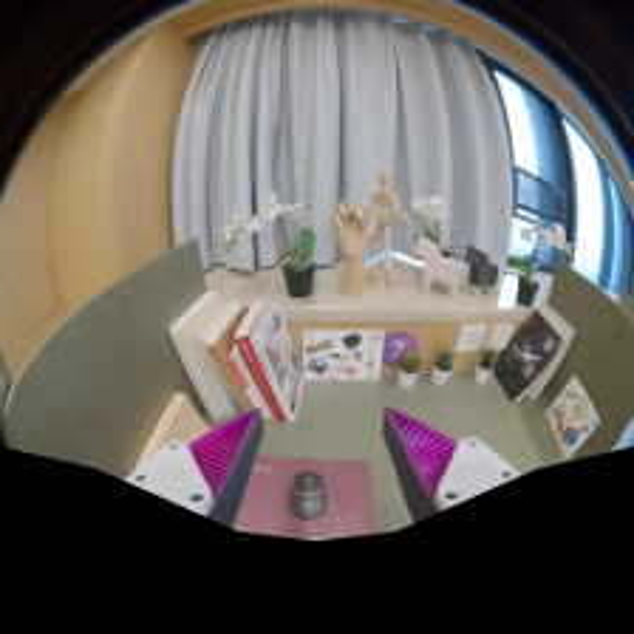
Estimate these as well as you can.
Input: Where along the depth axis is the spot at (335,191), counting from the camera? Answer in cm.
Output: 77.3 centimetres
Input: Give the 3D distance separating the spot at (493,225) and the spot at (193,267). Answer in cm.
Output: 110.2 centimetres
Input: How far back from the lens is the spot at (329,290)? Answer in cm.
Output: 69.4 centimetres
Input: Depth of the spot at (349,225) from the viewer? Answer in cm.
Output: 55.8 centimetres
